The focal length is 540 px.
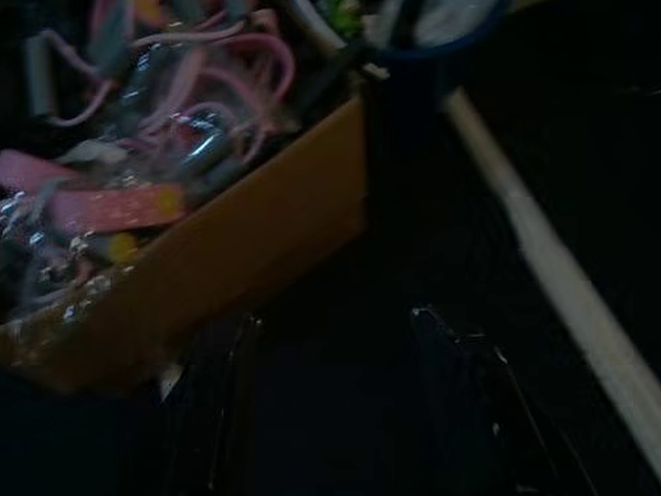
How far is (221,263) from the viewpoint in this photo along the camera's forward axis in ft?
2.214

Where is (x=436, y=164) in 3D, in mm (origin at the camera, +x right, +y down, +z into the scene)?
(188, -148, 974)

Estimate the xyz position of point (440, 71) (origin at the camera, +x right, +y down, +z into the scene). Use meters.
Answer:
(0.153, -0.245, 0.765)

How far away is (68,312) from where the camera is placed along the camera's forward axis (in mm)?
576

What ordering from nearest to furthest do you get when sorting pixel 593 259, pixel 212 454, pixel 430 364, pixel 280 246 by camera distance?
pixel 212 454
pixel 430 364
pixel 280 246
pixel 593 259

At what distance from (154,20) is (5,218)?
10.96 inches

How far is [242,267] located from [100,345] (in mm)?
201

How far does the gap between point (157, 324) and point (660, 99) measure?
0.922m

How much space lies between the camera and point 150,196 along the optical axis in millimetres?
579

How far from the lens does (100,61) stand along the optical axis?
62.0 cm

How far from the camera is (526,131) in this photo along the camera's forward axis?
98.3 centimetres

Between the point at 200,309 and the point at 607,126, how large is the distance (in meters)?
0.758

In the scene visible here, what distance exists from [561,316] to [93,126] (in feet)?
2.333

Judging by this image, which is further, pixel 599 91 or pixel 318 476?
pixel 599 91

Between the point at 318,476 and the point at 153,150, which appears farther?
the point at 318,476

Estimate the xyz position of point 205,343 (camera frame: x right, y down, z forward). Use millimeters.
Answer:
(-21, 16, 90)

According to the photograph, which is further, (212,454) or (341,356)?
(341,356)

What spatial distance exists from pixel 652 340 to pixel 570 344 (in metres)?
0.113

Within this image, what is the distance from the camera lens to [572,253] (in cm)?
87.8

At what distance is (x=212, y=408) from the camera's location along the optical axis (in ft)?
0.243

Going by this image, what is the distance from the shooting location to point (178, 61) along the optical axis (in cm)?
63.8

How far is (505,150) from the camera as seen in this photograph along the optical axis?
971 mm

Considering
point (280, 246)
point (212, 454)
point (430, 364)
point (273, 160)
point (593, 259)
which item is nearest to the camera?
point (212, 454)
